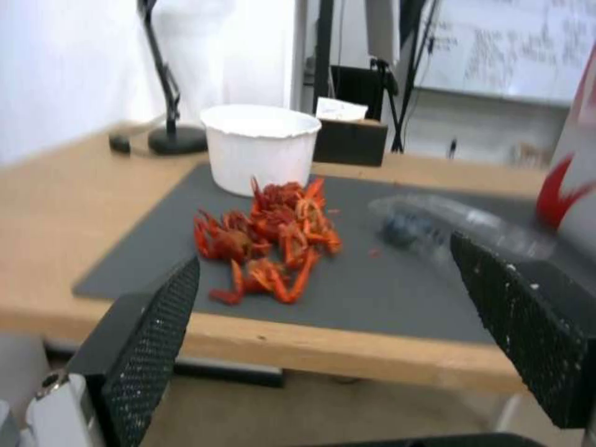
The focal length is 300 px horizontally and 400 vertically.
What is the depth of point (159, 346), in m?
0.085
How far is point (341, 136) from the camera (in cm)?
72.2
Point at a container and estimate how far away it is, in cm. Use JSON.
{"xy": [264, 141], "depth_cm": 48.6}
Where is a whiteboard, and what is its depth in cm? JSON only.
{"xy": [522, 50], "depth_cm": 227.6}
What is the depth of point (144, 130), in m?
0.855
